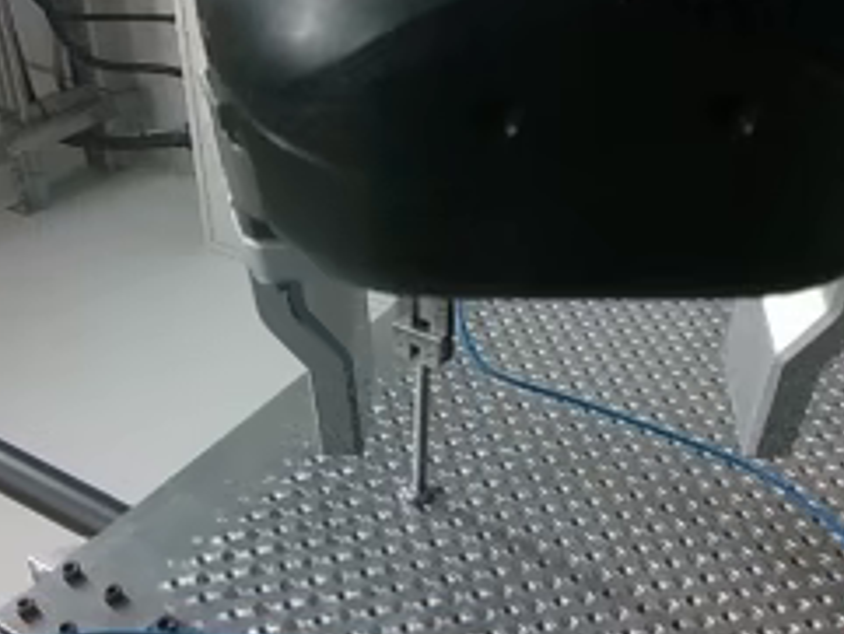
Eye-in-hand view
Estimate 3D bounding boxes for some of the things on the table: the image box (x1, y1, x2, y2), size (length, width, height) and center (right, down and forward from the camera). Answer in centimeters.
- metal post: [410, 364, 438, 508], [1.1, 1.0, 8.8], [0.1, 7.1, 60.4] cm

